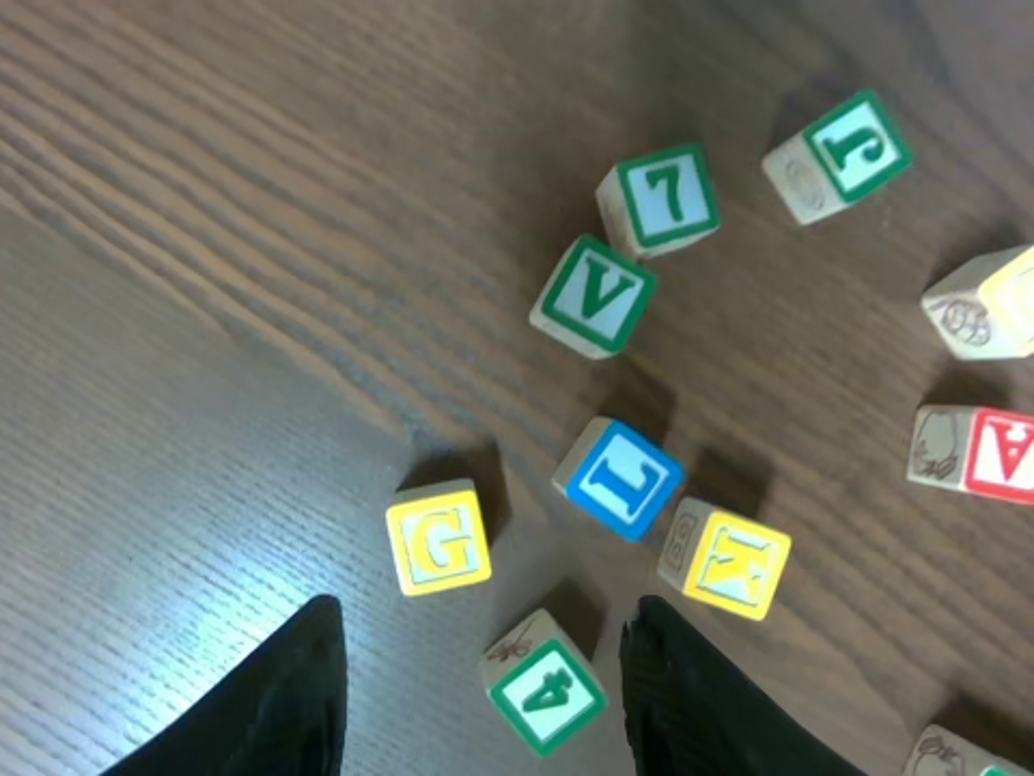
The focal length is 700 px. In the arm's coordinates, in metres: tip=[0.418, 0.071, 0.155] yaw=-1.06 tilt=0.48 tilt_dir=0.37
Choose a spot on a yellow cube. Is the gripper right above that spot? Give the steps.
Yellow cube: at (438, 537)
Where the gripper would land: (444, 502)
Offset right in the image ≈ -0.002 m
Offset up in the image ≈ -0.012 m
Image right, in the arm's axes = (cos(yaw), sin(yaw)) = (cos(-1.06), sin(-1.06)) = (0.489, -0.872)
Image up, in the arm's axes = (-sin(yaw), cos(yaw)) = (0.872, 0.489)
Move = offset right × image right + offset up × image up = -0.002 × (0.489, -0.872) + (-0.012) × (0.872, 0.489) = (-0.011, -0.004) m
Target = tip + move = (0.418, 0.071) + (-0.011, -0.004) = (0.407, 0.067) m
Length of the move = √((-0.011)² + (-0.004)²) = 0.012 m
Lined up (within 0.02 m)? 0.012 < 0.02, so yes
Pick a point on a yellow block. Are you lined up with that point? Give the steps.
Yellow block: at (744, 548)
Where the gripper would land: (444, 502)
Offset right in the image ≈ 0.099 m
Offset up in the image ≈ -0.015 m
Image right, in the arm's axes = (cos(yaw), sin(yaw)) = (cos(-1.06), sin(-1.06)) = (0.489, -0.872)
Image up, in the arm's axes = (-sin(yaw), cos(yaw)) = (0.872, 0.489)
Move = offset right × image right + offset up × image up = 0.099 × (0.489, -0.872) + (-0.015) × (0.872, 0.489) = (0.035, -0.094) m
Target = tip + move = (0.418, 0.071) + (0.035, -0.094) = (0.453, -0.023) m
Length of the move = √(0.035² + (-0.094)²) = 0.100 m
Lined up (within 0.02 m)? 0.100 ≥ 0.02, so no
